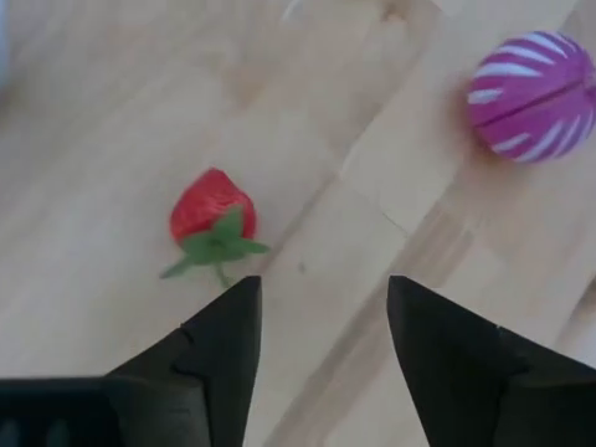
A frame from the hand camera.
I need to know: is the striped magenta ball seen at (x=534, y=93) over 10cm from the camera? Yep.
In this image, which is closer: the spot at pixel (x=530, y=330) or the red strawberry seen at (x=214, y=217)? The red strawberry seen at (x=214, y=217).
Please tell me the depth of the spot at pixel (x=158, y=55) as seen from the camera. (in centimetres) 16.4cm.
